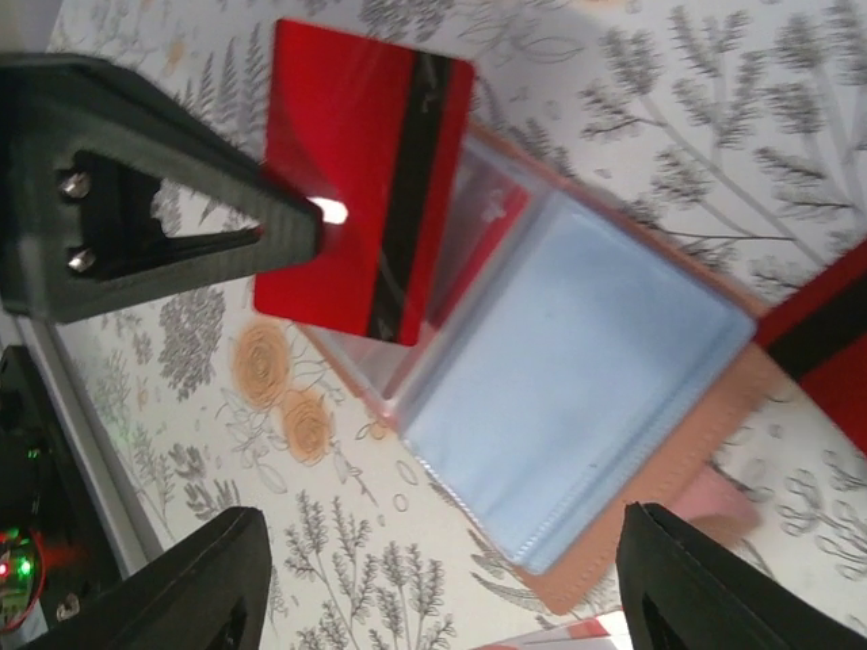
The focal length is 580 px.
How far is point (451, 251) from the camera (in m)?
0.193
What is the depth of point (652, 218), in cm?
16.7
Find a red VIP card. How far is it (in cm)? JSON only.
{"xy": [370, 98], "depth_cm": 15.1}
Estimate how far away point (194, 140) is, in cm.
15.4
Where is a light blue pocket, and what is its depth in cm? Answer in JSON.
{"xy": [598, 337], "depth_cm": 16.3}
